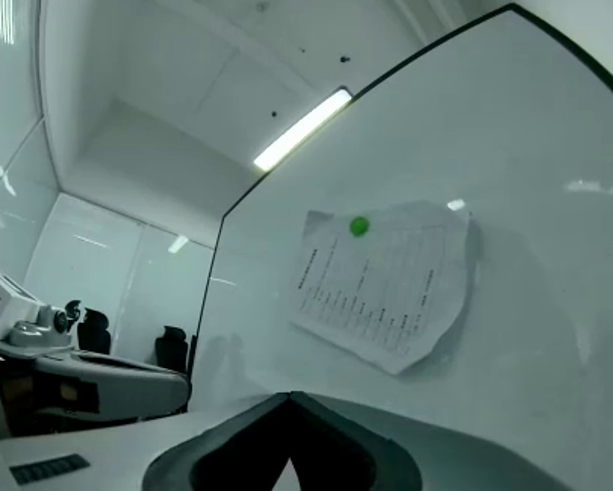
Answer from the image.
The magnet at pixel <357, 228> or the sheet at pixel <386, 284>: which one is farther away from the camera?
The magnet is more distant.
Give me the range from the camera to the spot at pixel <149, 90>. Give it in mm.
2260 millimeters, roughly.
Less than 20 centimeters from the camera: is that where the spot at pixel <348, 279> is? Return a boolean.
False
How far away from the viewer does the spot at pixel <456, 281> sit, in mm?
The depth is 219 millimeters.
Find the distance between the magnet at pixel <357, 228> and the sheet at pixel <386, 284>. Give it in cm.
That's roughly 11.3 centimeters.
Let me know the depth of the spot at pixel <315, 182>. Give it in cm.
It's about 52.3 centimeters away.
